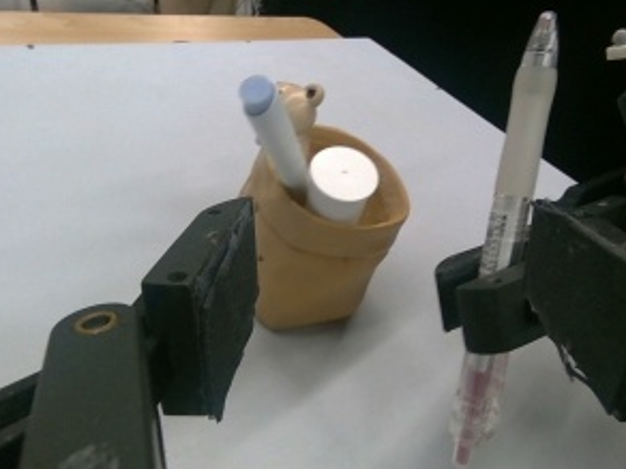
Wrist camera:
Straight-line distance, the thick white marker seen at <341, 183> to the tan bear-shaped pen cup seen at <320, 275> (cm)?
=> ~4.7cm
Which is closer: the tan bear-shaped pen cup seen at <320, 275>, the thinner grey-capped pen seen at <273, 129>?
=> the thinner grey-capped pen
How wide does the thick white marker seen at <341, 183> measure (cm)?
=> ~2.4cm
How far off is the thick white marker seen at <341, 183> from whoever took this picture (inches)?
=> ~6.9in
